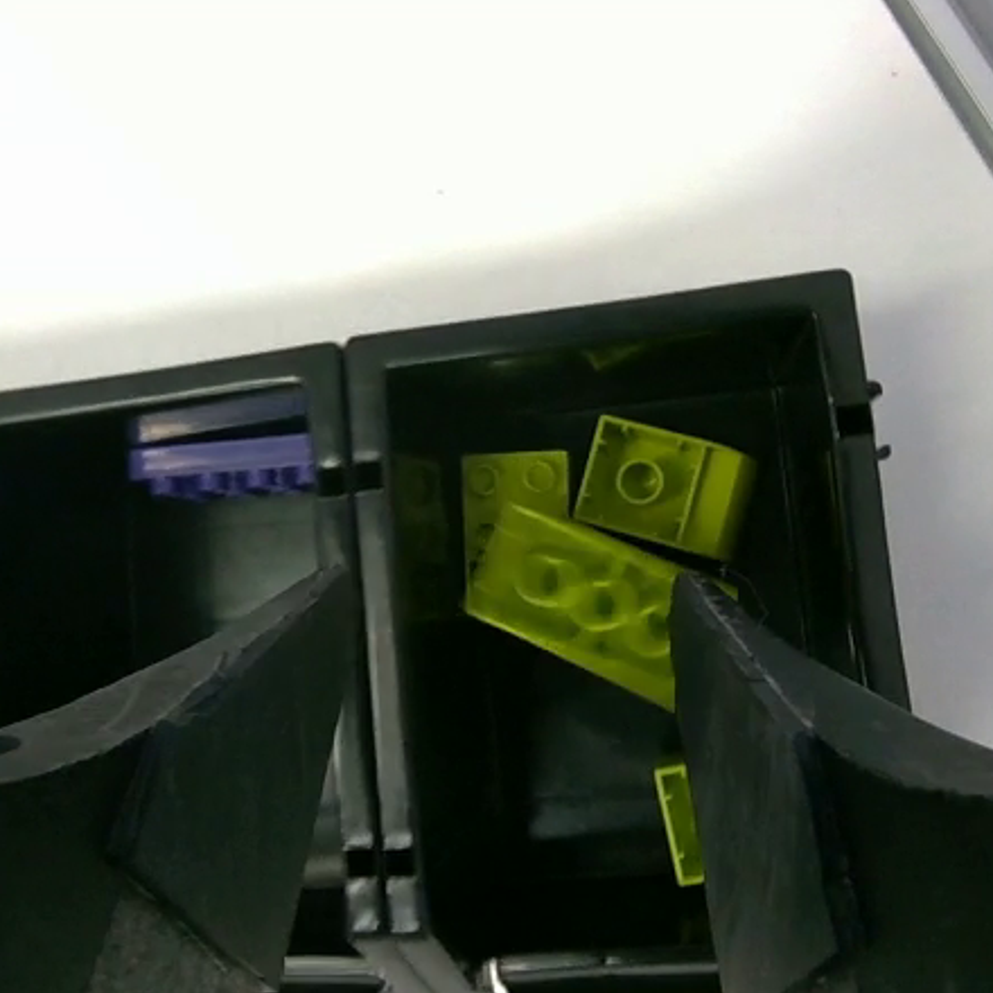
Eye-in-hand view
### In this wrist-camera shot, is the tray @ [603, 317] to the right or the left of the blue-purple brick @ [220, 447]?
right

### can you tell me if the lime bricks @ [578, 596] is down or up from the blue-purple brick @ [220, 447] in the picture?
down

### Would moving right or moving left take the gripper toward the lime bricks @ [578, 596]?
right

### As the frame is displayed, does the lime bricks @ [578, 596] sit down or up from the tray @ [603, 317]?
down

